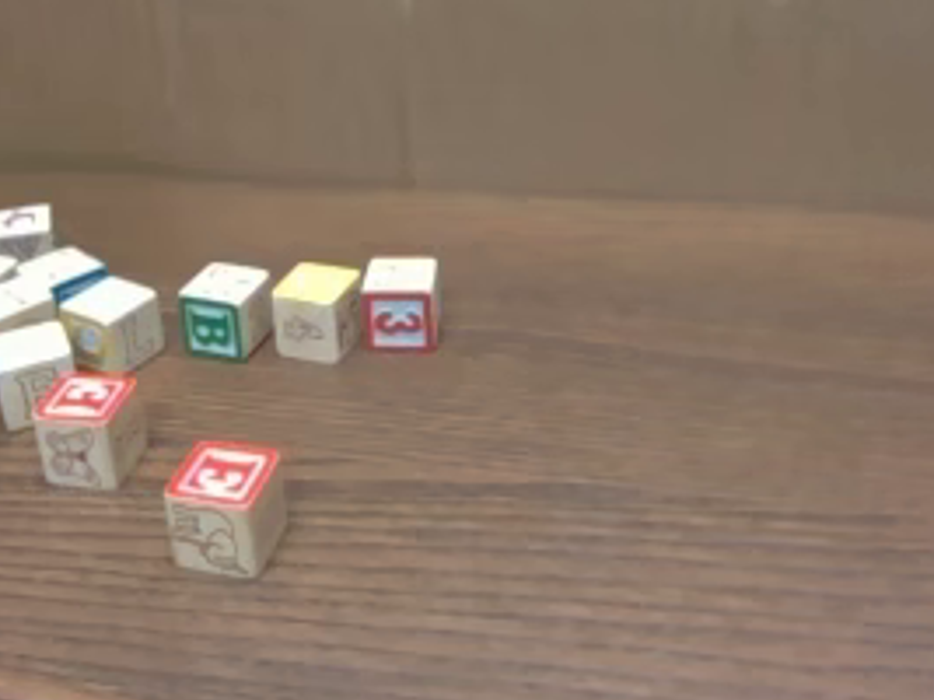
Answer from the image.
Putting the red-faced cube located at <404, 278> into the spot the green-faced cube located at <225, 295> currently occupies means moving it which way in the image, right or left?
left
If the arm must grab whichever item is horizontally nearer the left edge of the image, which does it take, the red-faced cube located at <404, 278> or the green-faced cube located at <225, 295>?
the green-faced cube
